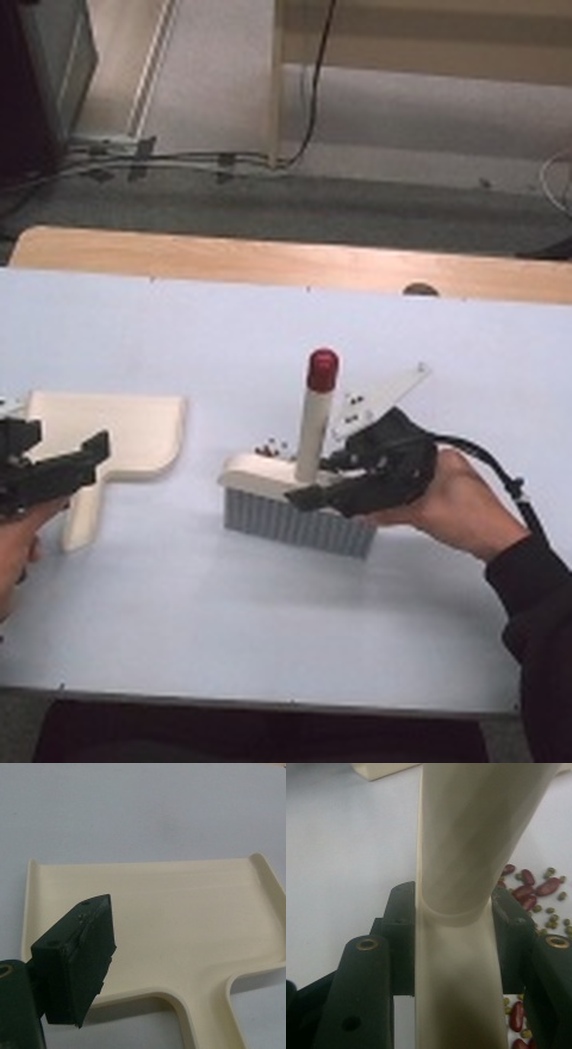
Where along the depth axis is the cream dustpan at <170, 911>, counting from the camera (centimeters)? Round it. The cream dustpan at <170, 911> sits about 18 cm away.
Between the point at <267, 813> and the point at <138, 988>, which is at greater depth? The point at <267, 813> is more distant.
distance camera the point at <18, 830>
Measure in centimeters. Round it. It's roughly 21 cm from the lens.
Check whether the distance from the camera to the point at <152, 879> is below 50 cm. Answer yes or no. yes
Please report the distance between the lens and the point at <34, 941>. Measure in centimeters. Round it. I'd estimate 16 cm.
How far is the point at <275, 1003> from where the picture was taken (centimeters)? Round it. Approximately 15 cm.
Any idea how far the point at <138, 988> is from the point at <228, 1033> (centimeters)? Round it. Looks like 6 cm.
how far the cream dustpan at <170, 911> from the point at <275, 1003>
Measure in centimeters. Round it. It comes to 9 cm.
